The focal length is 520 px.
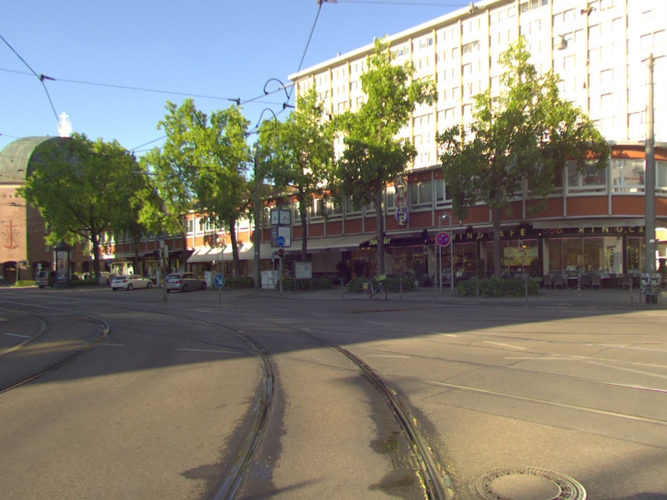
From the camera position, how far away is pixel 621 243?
29.1 metres

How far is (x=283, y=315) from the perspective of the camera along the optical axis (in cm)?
1913

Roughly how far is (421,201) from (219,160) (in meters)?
16.7

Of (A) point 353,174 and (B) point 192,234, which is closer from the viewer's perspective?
(A) point 353,174

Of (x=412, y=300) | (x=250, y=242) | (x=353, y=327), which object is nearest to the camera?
(x=353, y=327)

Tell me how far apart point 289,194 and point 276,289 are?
750 cm

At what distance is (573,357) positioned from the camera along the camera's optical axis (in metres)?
8.29

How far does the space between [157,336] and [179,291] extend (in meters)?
30.6

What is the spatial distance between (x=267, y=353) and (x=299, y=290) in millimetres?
26897

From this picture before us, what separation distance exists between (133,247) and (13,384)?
55654 millimetres

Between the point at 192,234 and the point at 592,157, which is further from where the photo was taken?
the point at 192,234

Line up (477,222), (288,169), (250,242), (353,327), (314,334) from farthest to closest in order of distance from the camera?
(250,242) > (288,169) > (477,222) > (353,327) > (314,334)

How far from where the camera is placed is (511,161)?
25.7 metres

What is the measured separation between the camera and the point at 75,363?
9804 mm

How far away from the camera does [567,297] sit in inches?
963

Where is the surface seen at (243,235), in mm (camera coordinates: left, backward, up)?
(8556, -52258, 1300)

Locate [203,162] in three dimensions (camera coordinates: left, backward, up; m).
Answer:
(10.74, -45.72, 7.10)

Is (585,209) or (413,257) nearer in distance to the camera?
(585,209)

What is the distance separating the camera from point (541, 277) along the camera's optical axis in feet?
99.4

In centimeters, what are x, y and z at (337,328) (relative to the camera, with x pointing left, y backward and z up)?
(-12, -1402, -205)

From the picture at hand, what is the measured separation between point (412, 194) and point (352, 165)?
5999 mm

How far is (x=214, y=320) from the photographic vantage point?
59.3 feet

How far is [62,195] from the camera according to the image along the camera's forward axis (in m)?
62.8
